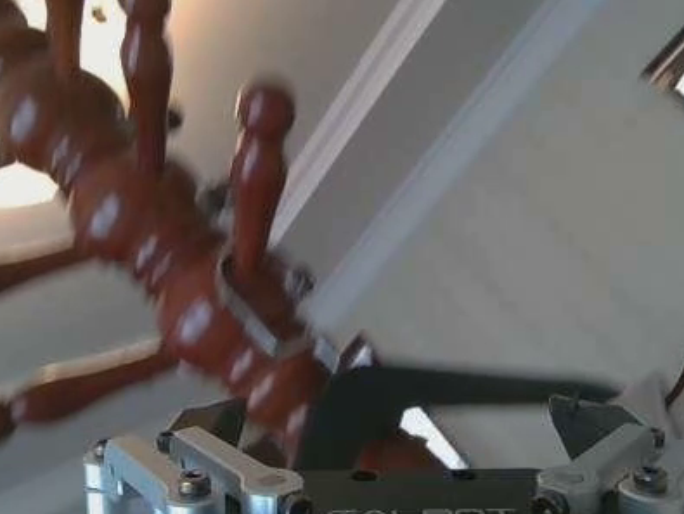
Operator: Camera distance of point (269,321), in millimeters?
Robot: 388 mm
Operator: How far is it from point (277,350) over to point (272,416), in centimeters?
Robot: 3.7 cm
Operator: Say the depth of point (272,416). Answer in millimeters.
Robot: 381 mm
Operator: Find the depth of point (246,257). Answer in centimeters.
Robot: 37.8 cm
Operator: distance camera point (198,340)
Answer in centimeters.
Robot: 39.1 cm
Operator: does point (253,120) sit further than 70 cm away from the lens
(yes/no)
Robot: no
